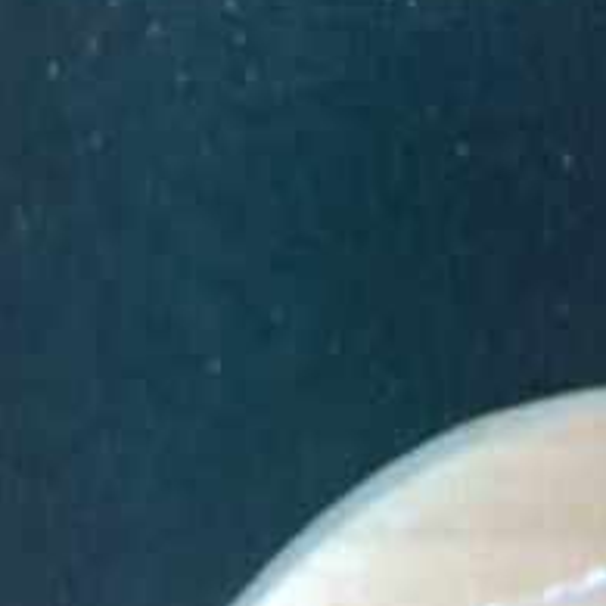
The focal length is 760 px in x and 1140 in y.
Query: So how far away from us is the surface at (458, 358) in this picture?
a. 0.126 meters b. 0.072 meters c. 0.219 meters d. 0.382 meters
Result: b. 0.072 meters
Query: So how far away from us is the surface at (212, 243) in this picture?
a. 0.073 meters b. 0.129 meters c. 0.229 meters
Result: a. 0.073 meters
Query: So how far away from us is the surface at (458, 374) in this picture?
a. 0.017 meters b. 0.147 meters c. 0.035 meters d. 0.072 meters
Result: d. 0.072 meters
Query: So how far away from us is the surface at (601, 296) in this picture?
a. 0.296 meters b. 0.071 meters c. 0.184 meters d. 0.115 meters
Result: b. 0.071 meters
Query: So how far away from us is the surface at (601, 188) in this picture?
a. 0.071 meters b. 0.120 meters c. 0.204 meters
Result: a. 0.071 meters
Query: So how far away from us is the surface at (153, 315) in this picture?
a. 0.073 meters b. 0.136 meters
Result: a. 0.073 meters
